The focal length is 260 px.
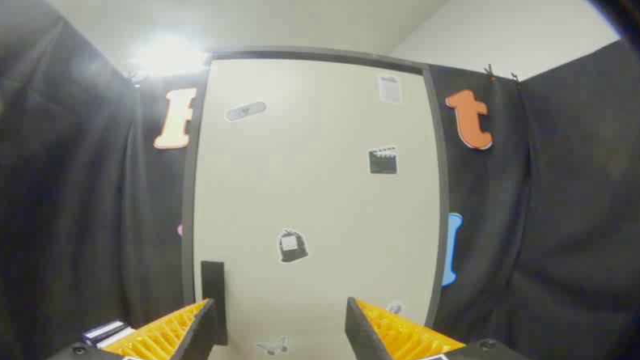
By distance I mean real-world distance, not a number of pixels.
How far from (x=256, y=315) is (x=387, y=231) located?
22.8cm

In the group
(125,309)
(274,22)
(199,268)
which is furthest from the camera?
(274,22)

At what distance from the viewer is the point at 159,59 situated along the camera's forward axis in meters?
1.11

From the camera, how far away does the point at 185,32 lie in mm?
1171

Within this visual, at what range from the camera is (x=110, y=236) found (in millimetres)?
785

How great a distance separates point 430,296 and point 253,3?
1630mm

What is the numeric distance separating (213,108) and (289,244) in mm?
250

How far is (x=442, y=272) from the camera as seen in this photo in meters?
0.37

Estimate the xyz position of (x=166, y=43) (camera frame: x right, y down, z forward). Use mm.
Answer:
(-873, -967, 1186)

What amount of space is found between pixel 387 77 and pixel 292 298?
41.9 cm

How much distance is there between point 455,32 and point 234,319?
166.4cm

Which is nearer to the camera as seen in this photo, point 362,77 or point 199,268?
point 199,268

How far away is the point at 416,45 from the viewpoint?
1418 millimetres

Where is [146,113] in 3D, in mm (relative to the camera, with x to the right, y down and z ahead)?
(-739, -350, 946)

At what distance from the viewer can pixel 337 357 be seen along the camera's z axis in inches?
12.55

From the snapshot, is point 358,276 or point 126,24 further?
point 126,24

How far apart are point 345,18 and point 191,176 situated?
155.8 cm

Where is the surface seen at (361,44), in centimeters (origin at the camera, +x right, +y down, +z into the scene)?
(31.0, -107.6, 159.8)

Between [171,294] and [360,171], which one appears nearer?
[360,171]

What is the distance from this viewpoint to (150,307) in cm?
73.7

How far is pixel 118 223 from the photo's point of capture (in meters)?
0.83

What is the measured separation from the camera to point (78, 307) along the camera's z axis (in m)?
0.56

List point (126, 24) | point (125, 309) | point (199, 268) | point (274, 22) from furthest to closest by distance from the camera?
point (274, 22) > point (126, 24) > point (125, 309) > point (199, 268)
